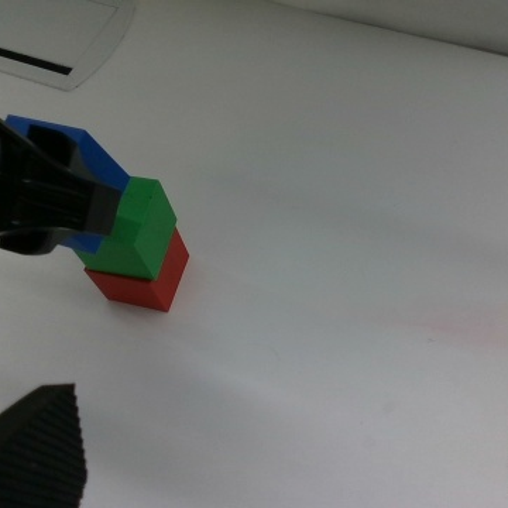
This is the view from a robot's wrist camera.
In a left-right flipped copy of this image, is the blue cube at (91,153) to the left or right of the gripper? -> Right
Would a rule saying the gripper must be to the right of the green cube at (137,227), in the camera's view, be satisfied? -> Yes
